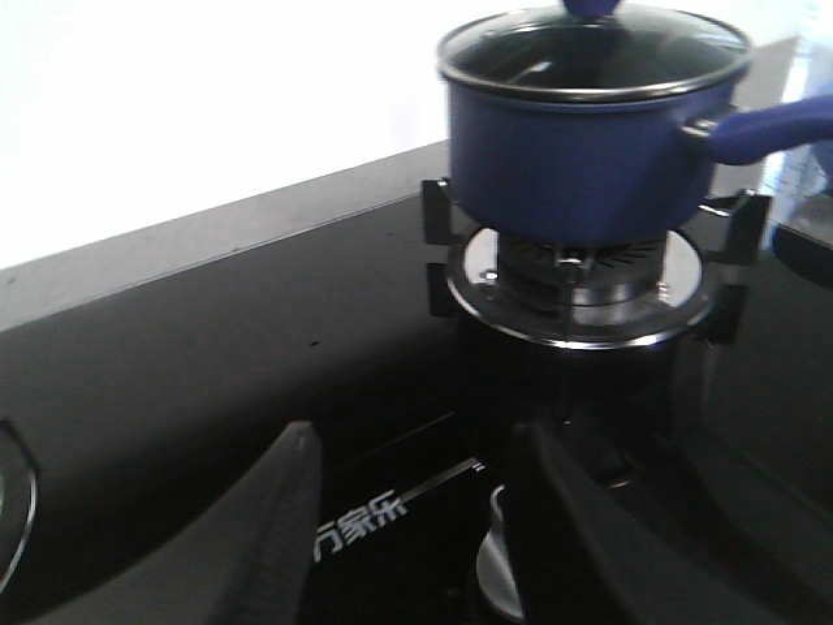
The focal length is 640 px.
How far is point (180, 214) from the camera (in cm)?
55.8
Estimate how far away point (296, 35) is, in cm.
53.5
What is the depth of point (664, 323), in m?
0.376
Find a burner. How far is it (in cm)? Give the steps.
Pixel: (629, 296)
Endpoints: (449, 287), (715, 292)
Size in the image = √((715 − 449)² + (292 − 287)²) = 266 px
Real size ≈ 16.4 cm
Distance from the camera = focal length × real size / size in the image = 640 × 16.4 / 266 = 39.5 cm
